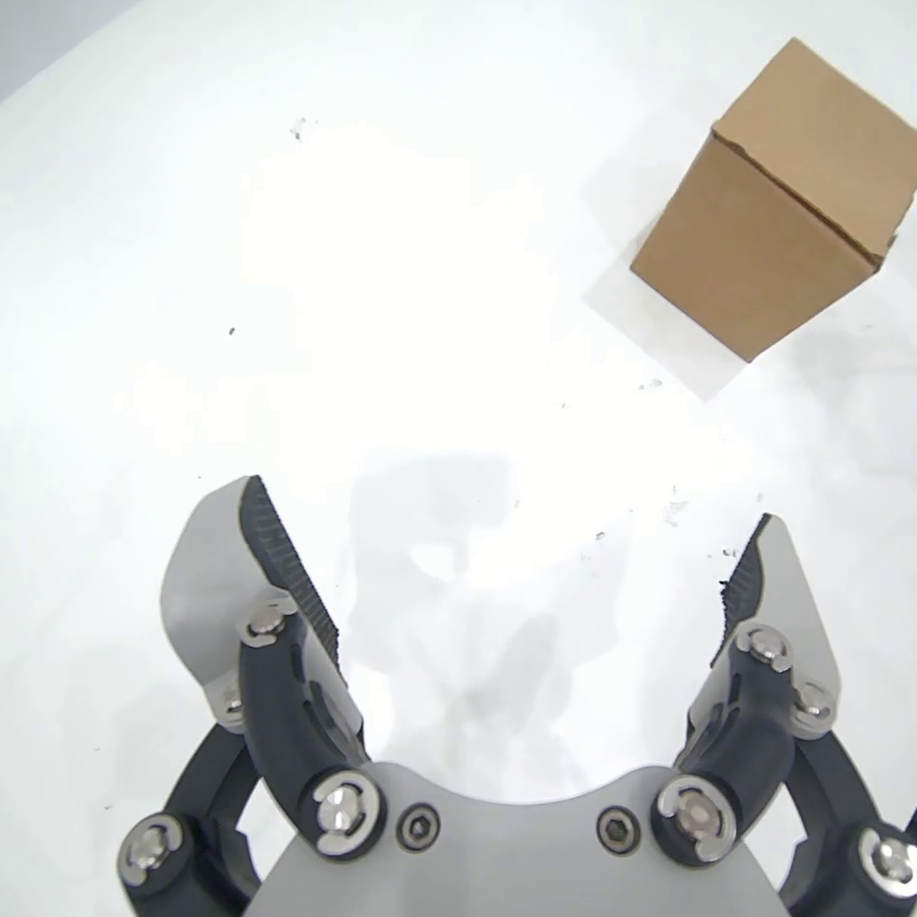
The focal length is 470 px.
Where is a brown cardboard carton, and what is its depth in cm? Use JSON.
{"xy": [788, 209], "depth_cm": 17.1}
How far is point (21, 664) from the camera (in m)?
0.173
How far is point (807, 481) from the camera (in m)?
0.241
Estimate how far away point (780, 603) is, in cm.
9.1
